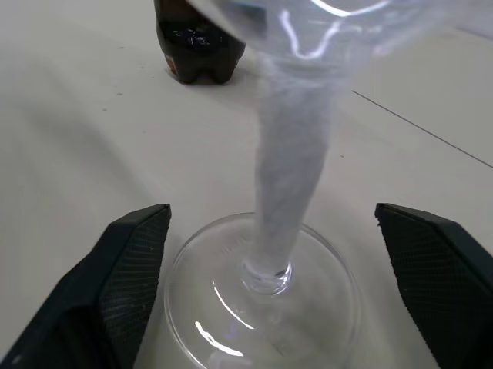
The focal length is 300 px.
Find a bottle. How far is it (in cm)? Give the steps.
Location: (197, 48)
Edge pixels: (157, 22), (231, 76)
Apparent span = sqrt((231 - 157)^2 + (76 - 22)^2) = 92 px
True span: about 6.4 cm
Depth = focal length * true span / apparent span = 300 * 6.4 / 92 = 20.9 cm
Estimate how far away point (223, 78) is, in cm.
23.5
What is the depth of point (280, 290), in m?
0.12
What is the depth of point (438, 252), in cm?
6.9
